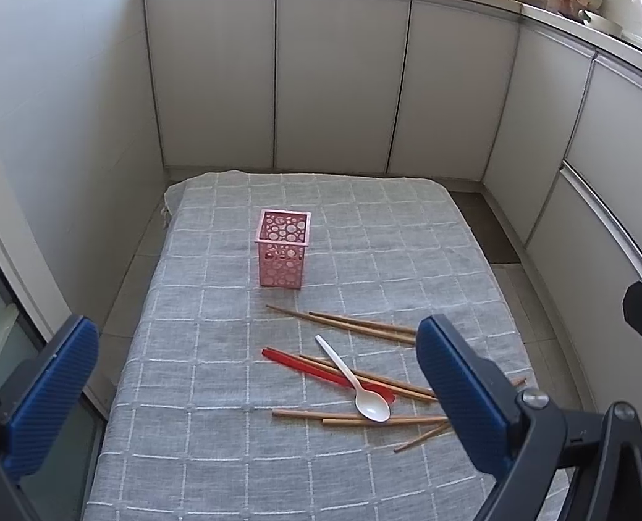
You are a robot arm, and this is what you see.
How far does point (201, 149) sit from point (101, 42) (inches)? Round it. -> Around 21 in, point to point.
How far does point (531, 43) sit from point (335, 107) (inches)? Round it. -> Around 27 in, point to point.
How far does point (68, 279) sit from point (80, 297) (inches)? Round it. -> Around 3 in, point to point.
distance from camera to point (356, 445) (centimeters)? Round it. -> 43 cm, roughly.
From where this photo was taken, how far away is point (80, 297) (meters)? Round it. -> Looks like 0.73 m.
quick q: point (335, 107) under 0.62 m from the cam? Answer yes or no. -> no
